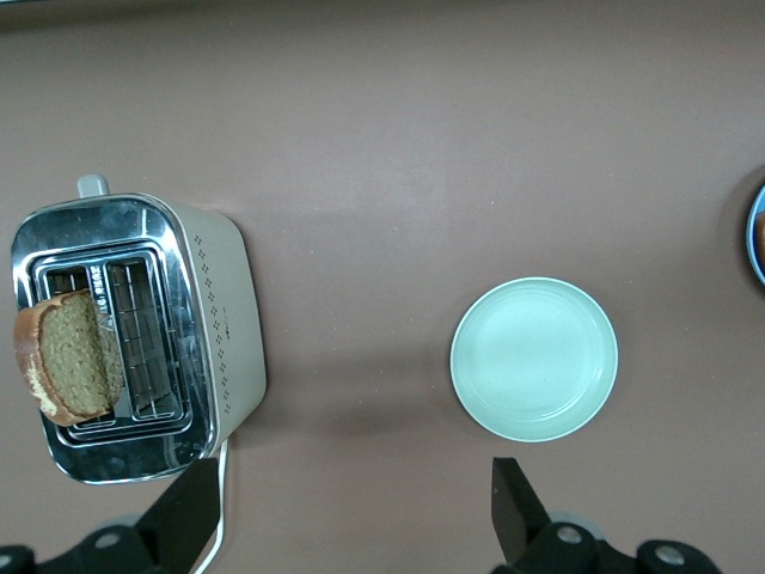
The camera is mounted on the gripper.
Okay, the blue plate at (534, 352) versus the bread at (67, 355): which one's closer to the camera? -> the bread
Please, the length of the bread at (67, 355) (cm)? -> around 10.1 cm
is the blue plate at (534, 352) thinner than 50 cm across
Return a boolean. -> true
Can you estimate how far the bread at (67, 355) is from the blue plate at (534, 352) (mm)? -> around 479 mm
